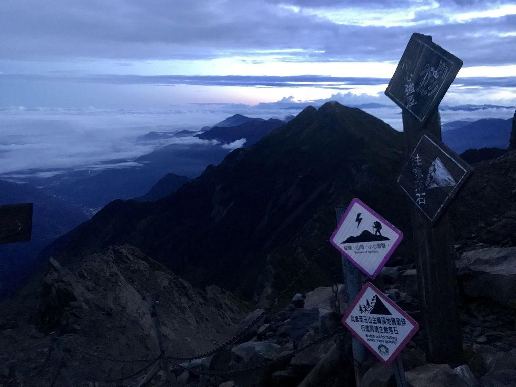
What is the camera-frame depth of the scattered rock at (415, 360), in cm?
492.6
